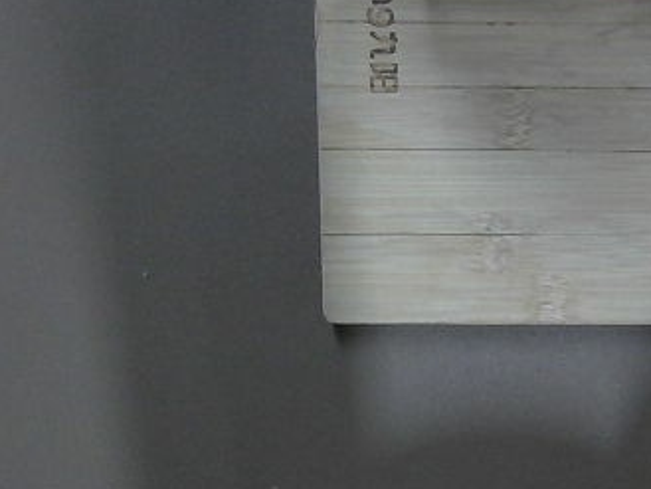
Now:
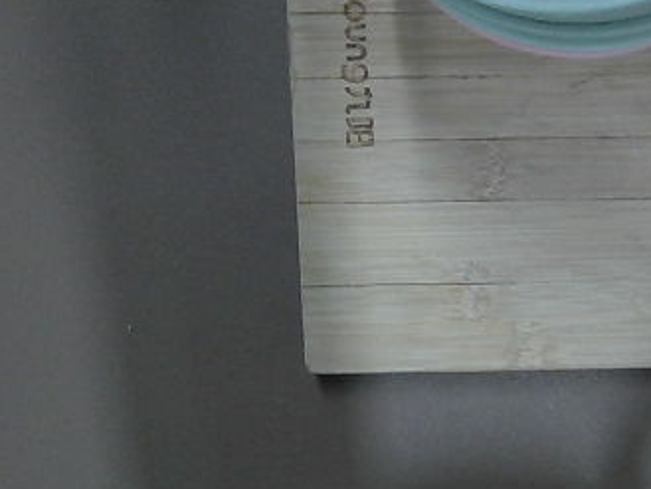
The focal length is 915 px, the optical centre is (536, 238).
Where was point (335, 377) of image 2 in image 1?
[352, 328]
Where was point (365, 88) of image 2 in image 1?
[390, 32]
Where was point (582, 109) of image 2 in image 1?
[610, 59]
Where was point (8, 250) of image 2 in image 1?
[24, 192]
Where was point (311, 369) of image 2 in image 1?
[328, 318]
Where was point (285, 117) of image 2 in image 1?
[308, 63]
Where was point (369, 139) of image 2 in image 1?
[392, 85]
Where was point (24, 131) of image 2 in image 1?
[43, 72]
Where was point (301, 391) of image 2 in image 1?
[318, 342]
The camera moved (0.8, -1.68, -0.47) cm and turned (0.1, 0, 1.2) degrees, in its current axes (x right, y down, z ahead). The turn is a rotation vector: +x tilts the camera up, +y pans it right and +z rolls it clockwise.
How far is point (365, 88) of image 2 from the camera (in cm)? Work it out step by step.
In image 1: (390, 32)
Lens distortion: small
With the camera's turn undone = (390, 32) rotated by (-0.1, 0, -1.2) degrees = (386, 37)
Parallax in y = 37 - 88 = -51 px
Pixels from centre = 37 - 238 = -201 px
Depth = (focal length · move down - pixels from centre · move ahead) / parallax = (915 · (-1.68) - (-201) · (-0.47)) / (-51) = (-1537.2 - 94.47) / (-51) = -1631.67 / (-51) = 32.0 cm
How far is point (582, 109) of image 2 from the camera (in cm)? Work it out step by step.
In image 1: (610, 59)
Lens distortion: small
With the camera's turn undone = (610, 59) rotated by (-0.1, 0, -1.2) degrees = (606, 59)
Parallax in y = 59 - 109 = -50 px
Pixels from centre = 59 - 238 = -179 px
Depth = (focal length · move down - pixels from centre · move ahead) / parallax = (915 · (-1.68) - (-179) · (-0.47)) / (-50) = (-1537.2 - 84.13) / (-50) = -1621.33 / (-50) = 32.4 cm
